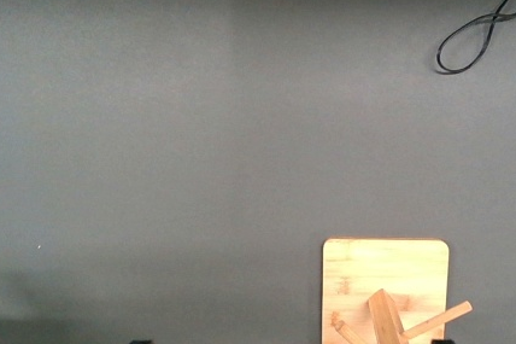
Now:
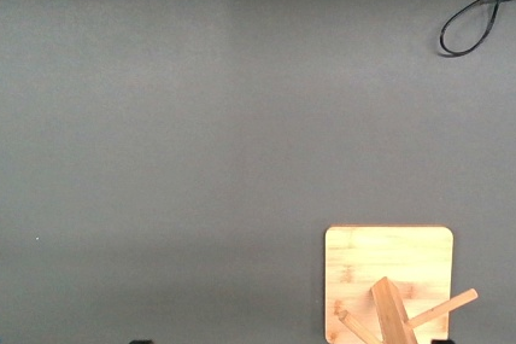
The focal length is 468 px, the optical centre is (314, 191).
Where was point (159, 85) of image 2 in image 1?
[162, 98]
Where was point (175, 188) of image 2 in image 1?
[176, 199]
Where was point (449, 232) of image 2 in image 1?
[445, 245]
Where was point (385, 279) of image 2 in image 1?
[381, 291]
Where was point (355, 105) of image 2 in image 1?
[353, 120]
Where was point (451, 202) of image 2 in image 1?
[447, 216]
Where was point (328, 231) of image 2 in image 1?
[326, 243]
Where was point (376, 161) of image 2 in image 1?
[374, 174]
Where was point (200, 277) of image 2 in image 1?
[199, 287]
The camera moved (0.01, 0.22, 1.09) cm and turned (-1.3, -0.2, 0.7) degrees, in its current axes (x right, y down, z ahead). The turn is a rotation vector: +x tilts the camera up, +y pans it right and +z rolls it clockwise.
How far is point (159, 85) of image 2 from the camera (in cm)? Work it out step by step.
In image 1: (162, 98)
Lens distortion: small
With the camera's turn undone = (162, 98) rotated by (1.3, 0.2, -0.7) degrees = (162, 89)
Shift in y = 89 − 85 = 4 px, too small to triangulate
Estimated depth ≈ 57.4 cm
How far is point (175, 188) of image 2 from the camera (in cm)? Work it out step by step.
In image 1: (176, 199)
Lens distortion: small
With the camera's turn undone = (176, 199) rotated by (1.3, 0.2, -0.7) degrees = (178, 190)
Shift in x = 178 − 175 = 3 px, too small to triangulate
Estimated depth ≈ 59.6 cm
